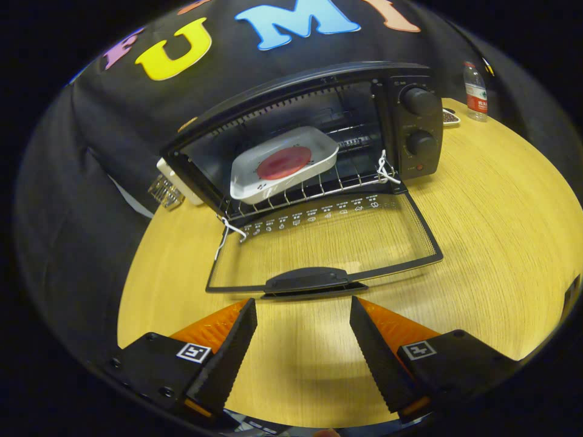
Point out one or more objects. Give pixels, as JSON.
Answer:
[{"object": "wire rack", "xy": [331, 185]}]

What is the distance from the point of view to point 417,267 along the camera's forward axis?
131 millimetres

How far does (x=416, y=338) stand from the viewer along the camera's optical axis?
0.067 metres

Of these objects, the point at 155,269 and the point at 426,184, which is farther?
the point at 155,269

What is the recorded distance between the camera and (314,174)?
23.3 cm

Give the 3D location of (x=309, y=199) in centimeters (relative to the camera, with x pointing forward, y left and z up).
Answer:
(24.0, -2.2, 2.7)

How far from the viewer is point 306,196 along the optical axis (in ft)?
0.780

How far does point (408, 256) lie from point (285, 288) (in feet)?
0.427

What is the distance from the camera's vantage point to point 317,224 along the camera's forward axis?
0.244 m

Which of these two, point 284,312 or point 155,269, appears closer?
point 284,312

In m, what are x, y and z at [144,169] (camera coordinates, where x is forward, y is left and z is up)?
(0.628, 0.631, 0.238)

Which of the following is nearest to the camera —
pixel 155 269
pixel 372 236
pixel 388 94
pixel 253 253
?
pixel 388 94

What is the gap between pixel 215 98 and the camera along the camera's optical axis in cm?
47.8

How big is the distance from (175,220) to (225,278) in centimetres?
24.0

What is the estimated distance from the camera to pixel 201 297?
0.229m

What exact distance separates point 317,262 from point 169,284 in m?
0.255

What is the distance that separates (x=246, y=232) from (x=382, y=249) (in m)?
0.185

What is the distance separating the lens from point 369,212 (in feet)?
0.752
